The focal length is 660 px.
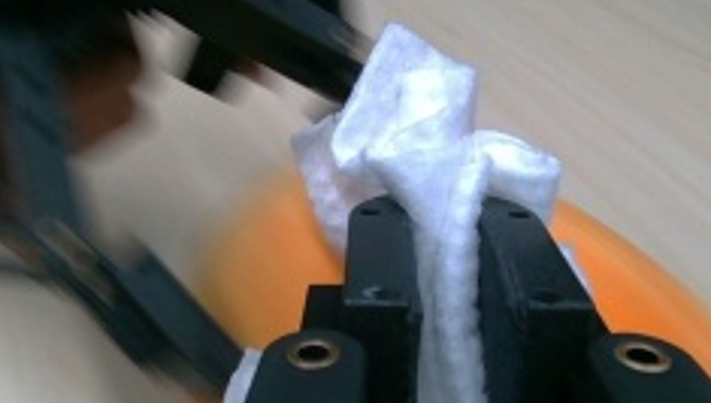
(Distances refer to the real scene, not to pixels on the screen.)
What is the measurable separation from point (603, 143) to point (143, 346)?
0.972 feet

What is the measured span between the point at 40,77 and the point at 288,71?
6.1 centimetres

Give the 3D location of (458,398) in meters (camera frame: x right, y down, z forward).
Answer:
(0.014, 0.026, 0.087)

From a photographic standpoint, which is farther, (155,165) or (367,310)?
(155,165)

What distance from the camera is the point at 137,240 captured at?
10.48 inches

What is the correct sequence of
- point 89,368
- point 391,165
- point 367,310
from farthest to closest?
point 89,368
point 391,165
point 367,310

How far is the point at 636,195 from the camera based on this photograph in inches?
12.90

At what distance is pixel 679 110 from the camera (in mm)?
391

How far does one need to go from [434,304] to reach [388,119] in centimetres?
4.3

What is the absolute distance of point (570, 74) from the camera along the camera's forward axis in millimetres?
405

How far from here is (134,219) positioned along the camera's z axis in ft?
0.90

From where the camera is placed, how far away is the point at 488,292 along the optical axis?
3.44 inches

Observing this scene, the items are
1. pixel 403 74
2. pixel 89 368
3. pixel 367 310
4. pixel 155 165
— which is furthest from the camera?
pixel 155 165

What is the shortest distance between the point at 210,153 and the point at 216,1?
16.0 cm

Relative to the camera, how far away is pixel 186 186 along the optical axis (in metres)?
0.29

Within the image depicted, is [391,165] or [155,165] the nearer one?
[391,165]

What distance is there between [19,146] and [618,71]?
379mm

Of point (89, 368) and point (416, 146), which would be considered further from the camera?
point (89, 368)

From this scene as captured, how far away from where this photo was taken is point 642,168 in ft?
1.13

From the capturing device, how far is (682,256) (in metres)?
0.30

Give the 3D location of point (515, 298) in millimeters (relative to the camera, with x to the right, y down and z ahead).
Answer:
(18, 11, 75)

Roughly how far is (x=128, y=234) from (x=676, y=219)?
0.25 m

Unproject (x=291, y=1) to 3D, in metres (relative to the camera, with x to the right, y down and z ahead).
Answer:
(-0.015, -0.049, 0.160)
